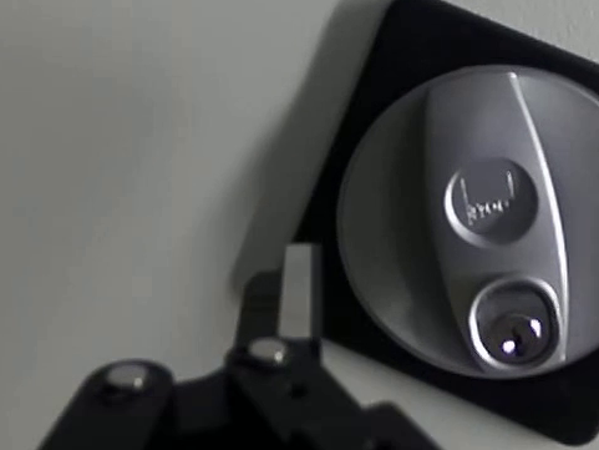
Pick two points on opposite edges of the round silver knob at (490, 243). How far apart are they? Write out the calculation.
Physical size ≈ 8.2 cm
Edges: (449, 372), (546, 72)
Apparent size = sqrt((546 - 449)^2 + (372 - 72)^2) = 315 px
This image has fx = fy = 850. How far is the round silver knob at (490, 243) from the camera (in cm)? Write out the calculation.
Distance from the camera = focal length * physical size / apparent size = 850 * 8.2 / 315 = 22.1 cm
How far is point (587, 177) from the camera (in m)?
0.214
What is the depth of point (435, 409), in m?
0.238
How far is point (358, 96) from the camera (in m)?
0.223
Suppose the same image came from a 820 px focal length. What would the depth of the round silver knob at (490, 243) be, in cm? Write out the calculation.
Distance from the camera = focal length * physical size / apparent size = 820 * 8.2 / 315 = 21.3 cm
